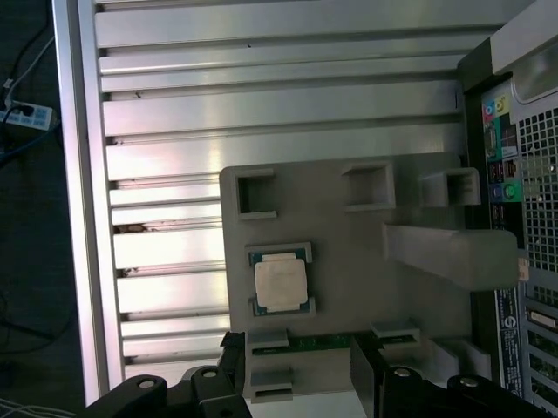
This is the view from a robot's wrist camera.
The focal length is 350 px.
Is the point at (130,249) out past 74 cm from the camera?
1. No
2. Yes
1.

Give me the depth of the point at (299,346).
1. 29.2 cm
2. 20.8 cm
1.

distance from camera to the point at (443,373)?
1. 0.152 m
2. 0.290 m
2.

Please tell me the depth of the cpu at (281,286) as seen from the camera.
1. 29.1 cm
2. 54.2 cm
1.

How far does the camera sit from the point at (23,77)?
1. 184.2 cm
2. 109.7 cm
2.

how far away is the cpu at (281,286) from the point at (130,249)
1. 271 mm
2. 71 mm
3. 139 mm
3.

